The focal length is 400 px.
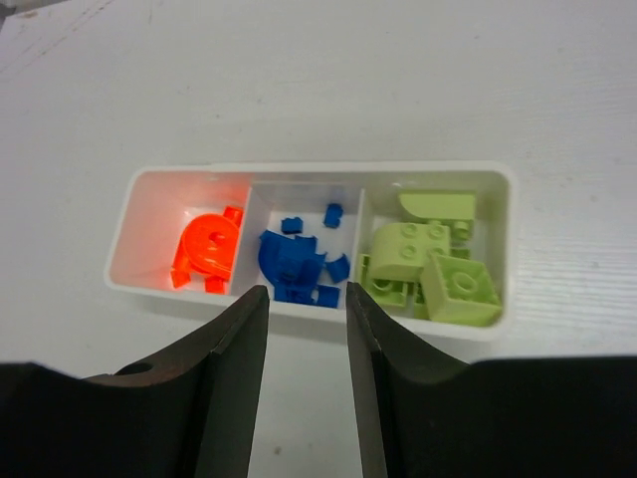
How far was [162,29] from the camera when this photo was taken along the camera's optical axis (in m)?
0.449

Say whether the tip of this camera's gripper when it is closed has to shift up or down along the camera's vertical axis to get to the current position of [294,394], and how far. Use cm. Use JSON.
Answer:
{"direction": "down", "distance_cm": 9.0}

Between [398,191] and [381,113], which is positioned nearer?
[398,191]

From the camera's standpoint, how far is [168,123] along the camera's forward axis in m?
0.401

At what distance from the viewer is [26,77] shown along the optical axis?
1.698 ft

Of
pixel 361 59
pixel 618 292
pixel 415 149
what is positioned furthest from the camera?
pixel 361 59

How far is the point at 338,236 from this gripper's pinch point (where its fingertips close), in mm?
152

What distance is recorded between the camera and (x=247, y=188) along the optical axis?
30.3 cm

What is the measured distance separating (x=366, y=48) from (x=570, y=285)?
251mm

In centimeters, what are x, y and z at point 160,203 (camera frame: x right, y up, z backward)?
(-13.5, 3.2, -33.0)

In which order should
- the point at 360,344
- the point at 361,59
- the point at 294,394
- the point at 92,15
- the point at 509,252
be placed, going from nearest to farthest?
the point at 360,344 < the point at 509,252 < the point at 294,394 < the point at 361,59 < the point at 92,15

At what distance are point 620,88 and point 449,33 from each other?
0.132m

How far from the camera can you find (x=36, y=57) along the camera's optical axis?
1.715 ft

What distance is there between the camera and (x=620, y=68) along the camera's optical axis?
27.0 centimetres

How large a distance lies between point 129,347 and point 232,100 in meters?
0.246

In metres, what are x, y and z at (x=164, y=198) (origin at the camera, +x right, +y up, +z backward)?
(-0.132, 0.037, -0.333)

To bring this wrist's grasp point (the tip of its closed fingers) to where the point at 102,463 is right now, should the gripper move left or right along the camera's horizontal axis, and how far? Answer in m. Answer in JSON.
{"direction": "left", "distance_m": 0.019}

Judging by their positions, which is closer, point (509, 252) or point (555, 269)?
point (509, 252)

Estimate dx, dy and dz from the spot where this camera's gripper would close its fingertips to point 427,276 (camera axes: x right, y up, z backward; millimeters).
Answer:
(64, 0, -67)

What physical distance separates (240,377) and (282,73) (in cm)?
33.6

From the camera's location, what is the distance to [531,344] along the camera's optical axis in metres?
0.241

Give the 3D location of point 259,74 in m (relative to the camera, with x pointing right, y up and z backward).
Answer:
(-0.059, 0.162, -0.379)

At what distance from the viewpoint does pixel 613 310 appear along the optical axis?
0.232 meters

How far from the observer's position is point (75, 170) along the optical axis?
0.429 meters

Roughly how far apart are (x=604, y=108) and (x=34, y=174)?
0.558m

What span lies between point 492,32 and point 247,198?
236 mm
